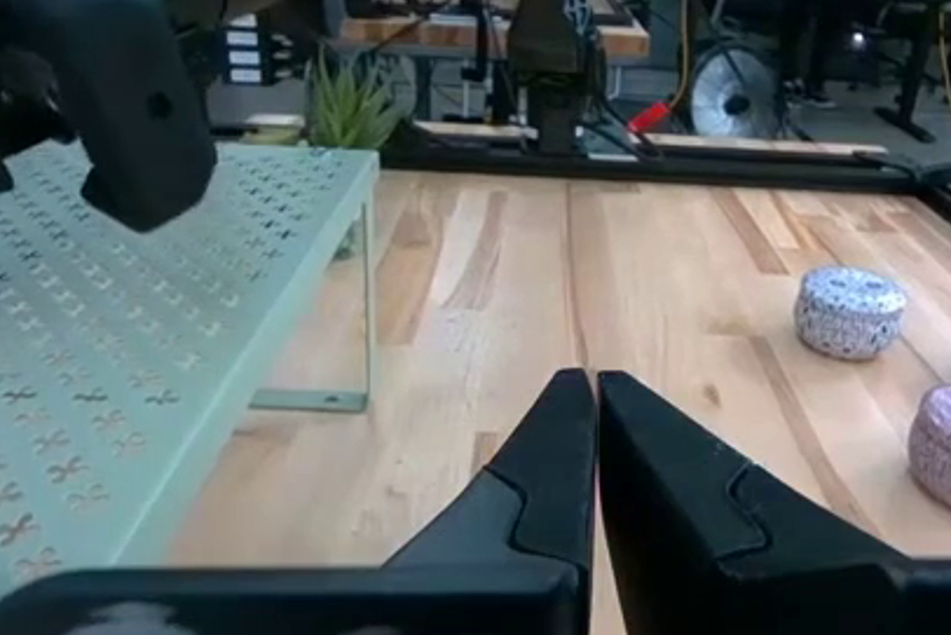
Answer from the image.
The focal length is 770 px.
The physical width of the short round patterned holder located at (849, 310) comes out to 61 mm.
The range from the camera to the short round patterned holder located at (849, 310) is 450 mm.
